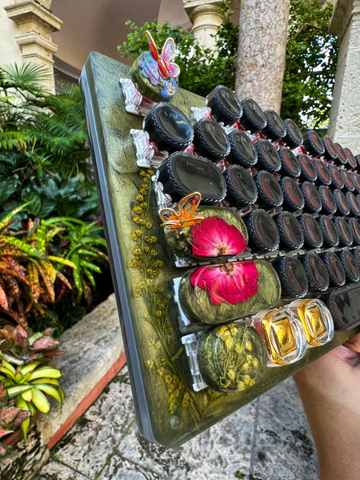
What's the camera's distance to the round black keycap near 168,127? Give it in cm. ~10.9 cm.
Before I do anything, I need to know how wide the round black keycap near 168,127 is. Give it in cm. ~1.7 cm.
